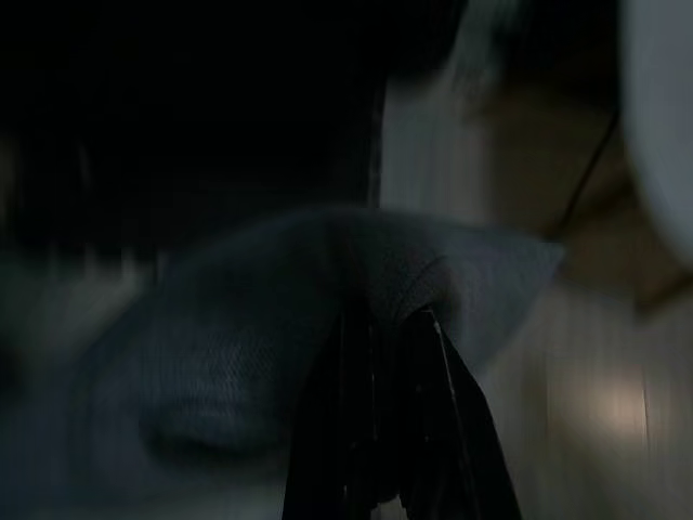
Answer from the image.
### From where the camera sits, does pixel (423, 157) lie nearer than pixel (474, 297)? Write 1 for yes and 0 for no.
0

### Say the depth of pixel (220, 328). Tell me briefly.
3.9 inches.

### How much greater is the camera distance to pixel (432, 159) than to the pillow at (250, 347)? Tell me briefly.
Roughly 31.1 inches.

### Find the distance between pixel (441, 86) and the camera. Tell me briefly.
36.6 inches.

